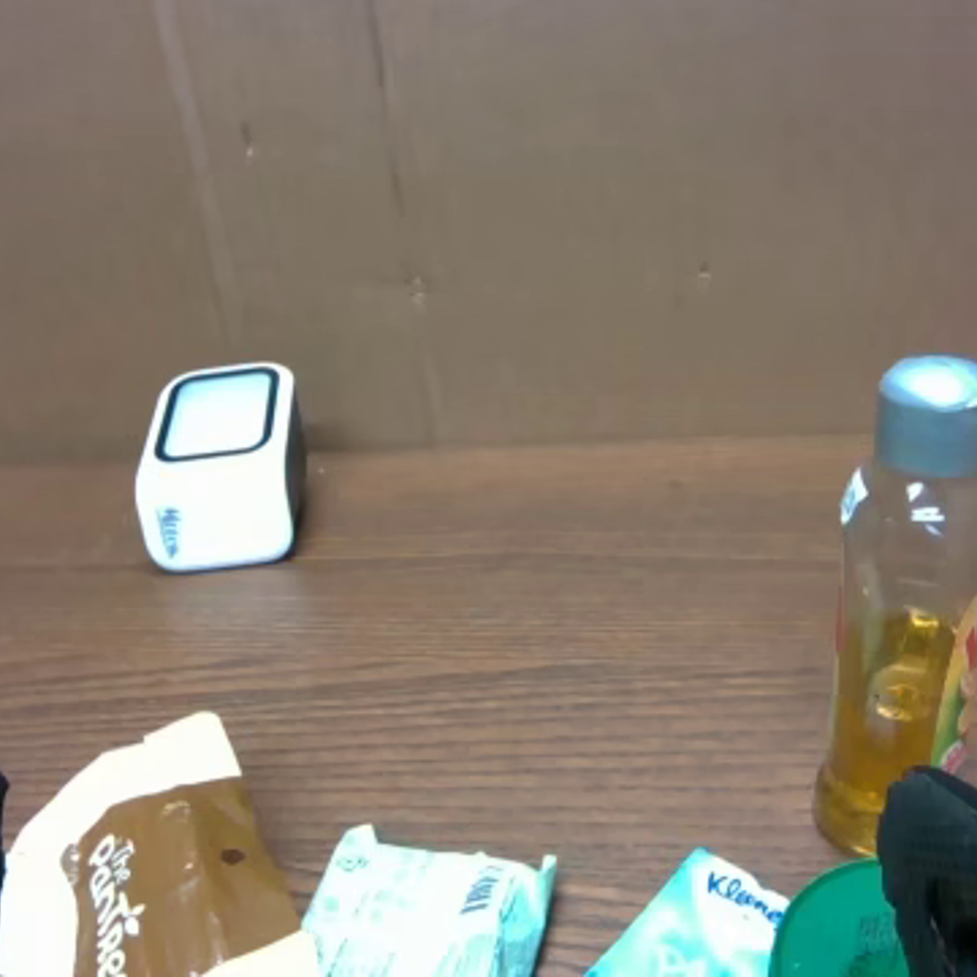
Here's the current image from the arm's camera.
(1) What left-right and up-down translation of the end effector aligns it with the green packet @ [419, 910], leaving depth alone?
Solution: 1.4 centimetres left / 16.2 centimetres down
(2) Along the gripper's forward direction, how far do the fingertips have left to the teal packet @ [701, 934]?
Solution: 10.0 centimetres
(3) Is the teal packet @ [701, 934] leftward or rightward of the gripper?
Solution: right
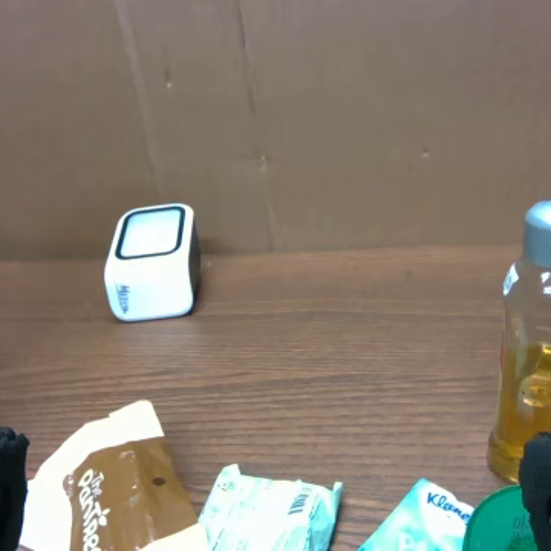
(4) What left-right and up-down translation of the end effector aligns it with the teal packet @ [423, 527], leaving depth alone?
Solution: 6.8 centimetres right / 14.6 centimetres down
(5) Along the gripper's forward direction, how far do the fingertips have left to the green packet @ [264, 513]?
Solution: 12.1 centimetres
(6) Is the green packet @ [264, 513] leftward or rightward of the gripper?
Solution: left
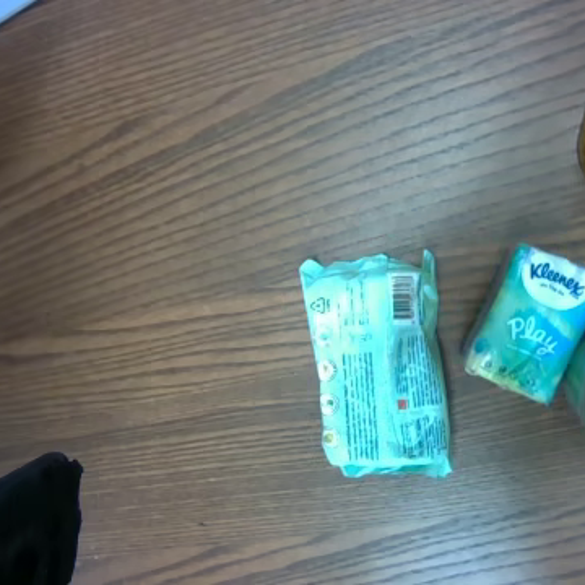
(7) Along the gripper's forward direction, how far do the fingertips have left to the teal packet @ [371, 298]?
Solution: 19.3 centimetres
